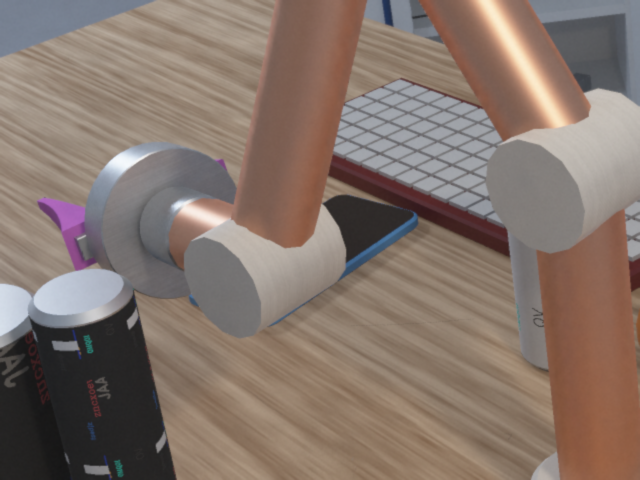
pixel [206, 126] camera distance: 1.360 metres.
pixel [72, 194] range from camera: 1.284 metres.
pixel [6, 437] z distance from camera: 0.897 metres.
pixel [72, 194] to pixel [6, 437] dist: 0.411 metres.
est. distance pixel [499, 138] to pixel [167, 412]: 0.352 metres.
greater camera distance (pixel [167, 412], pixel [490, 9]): Pixel [167, 412].
